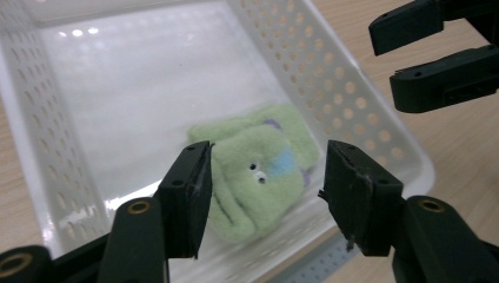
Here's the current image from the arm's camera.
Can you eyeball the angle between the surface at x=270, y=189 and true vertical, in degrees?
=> 83
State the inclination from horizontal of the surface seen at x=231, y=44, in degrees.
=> 1
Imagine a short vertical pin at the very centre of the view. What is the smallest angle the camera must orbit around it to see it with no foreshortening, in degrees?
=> 62
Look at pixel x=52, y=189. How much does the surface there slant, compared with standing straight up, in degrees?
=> 2
